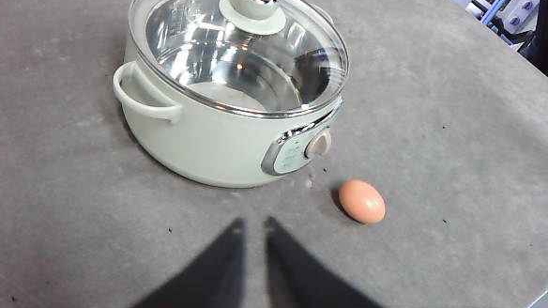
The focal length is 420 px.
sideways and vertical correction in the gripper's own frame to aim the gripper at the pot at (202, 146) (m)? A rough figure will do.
0.05m left; 0.07m down
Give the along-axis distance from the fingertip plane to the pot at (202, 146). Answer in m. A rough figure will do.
roughly 0.27m
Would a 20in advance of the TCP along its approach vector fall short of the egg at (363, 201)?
no
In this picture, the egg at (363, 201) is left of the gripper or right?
right
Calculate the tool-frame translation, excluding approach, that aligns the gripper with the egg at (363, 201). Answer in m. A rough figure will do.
0.12m right; 0.16m down
